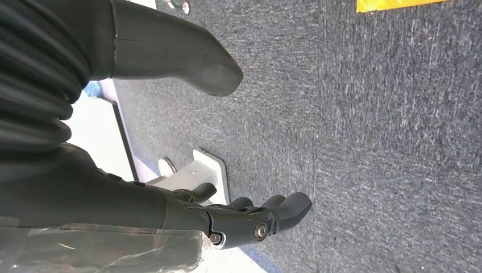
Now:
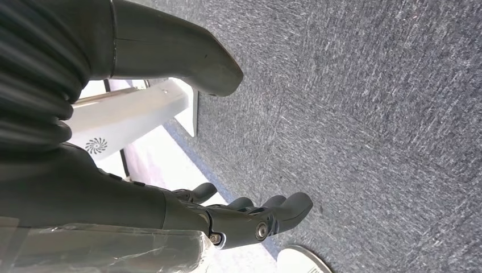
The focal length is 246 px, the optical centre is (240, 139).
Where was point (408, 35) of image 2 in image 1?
[430, 56]
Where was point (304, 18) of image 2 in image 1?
[316, 70]
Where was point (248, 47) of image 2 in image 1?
[266, 111]
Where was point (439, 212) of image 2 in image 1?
out of view
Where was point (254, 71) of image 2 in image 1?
[278, 132]
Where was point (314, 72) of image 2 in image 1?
[340, 117]
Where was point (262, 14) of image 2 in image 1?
[273, 78]
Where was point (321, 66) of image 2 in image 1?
[347, 109]
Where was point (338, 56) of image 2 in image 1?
[361, 95]
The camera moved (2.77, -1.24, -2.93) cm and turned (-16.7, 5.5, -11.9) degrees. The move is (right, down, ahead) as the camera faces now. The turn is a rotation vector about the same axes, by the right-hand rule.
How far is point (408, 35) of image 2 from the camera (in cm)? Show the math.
Same point in image 1: (430, 56)
Lens distortion: small
Without the rotation = (430, 56) rotated by (16.7, -5.5, 11.9) degrees = (436, 19)
Shift in x = 436 - 408 = 28 px
Pixels from centre = 436 - 240 = 196 px
Depth = (focal length * move right - pixels from centre * move ahead) / shift = (246 * 2.77 - 196 * (-2.93)) / 28 = (681.42 - (-574.28)) / 28 = 1255.7 / 28 = 44.8 cm
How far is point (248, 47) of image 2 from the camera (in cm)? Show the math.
Same point in image 1: (266, 111)
Lens distortion: small
Without the rotation = (266, 111) rotated by (16.7, -5.5, 11.9) degrees = (257, 39)
Shift in x = 257 - 248 = 9 px, too small to triangulate
Depth by eye ~ 76.9 cm
